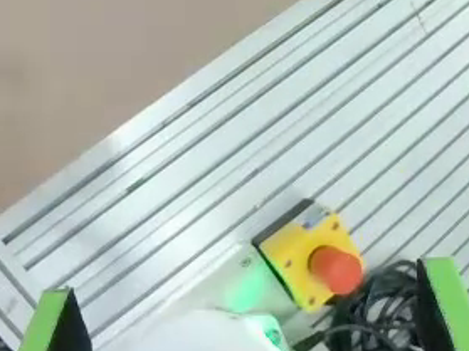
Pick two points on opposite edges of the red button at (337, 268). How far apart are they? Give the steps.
Actual size ≈ 5.0 cm
Edge pixels: (316, 249), (357, 286)
Size in the image = √((357 − 316)² + (286 − 249)²) = 55 px
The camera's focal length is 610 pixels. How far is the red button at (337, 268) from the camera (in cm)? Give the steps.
Distance = focal length × actual size / size in the image = 610 × 5.0 / 55 = 55.5 cm
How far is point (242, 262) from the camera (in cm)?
58.6
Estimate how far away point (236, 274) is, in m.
0.585
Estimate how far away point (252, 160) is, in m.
0.583
